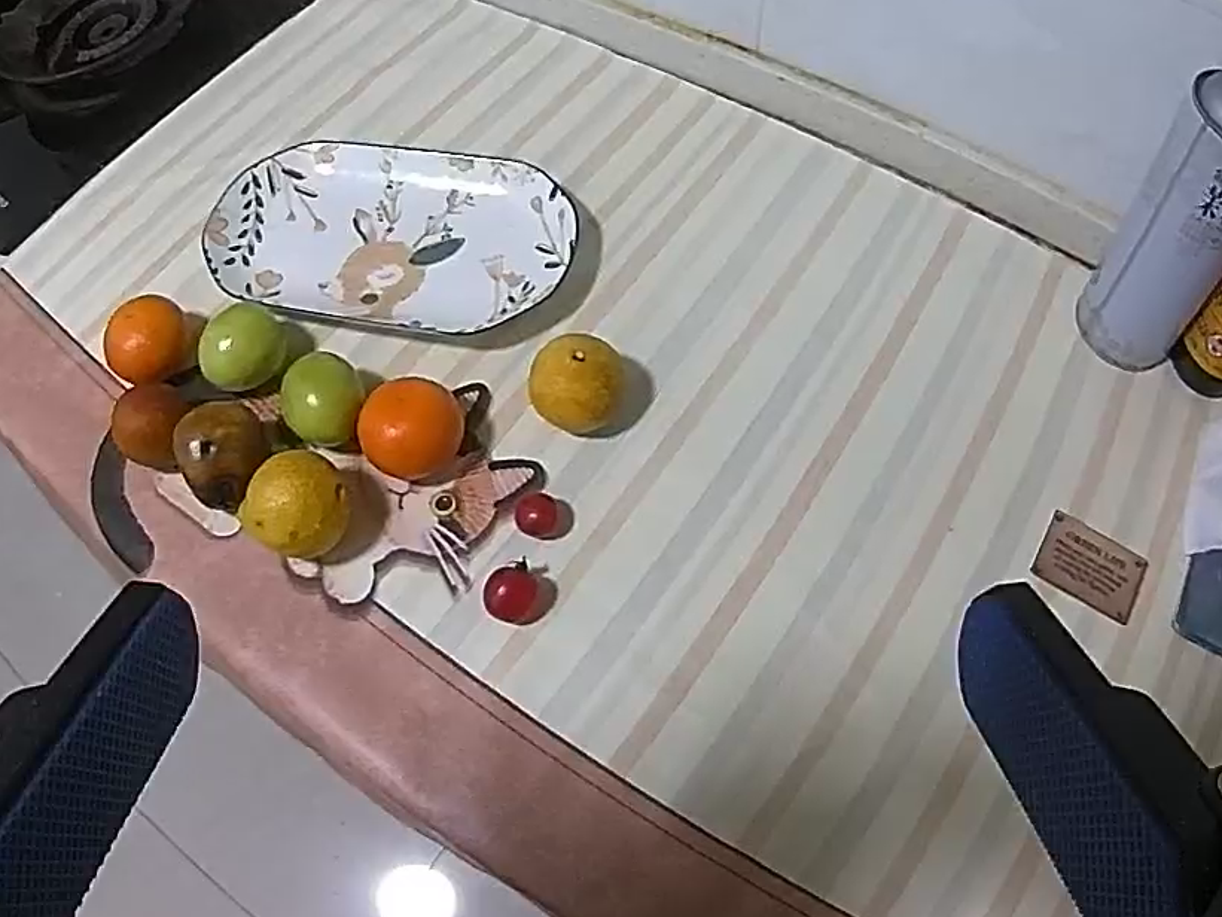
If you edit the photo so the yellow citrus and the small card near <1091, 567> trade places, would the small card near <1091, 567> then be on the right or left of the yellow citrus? Left.
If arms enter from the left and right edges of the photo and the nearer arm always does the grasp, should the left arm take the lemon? Yes.
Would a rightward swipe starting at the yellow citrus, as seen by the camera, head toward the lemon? No.
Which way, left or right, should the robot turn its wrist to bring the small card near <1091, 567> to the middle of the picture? Right.
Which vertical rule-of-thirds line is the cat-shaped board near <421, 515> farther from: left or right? Right.
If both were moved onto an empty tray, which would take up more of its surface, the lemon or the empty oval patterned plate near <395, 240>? The empty oval patterned plate.
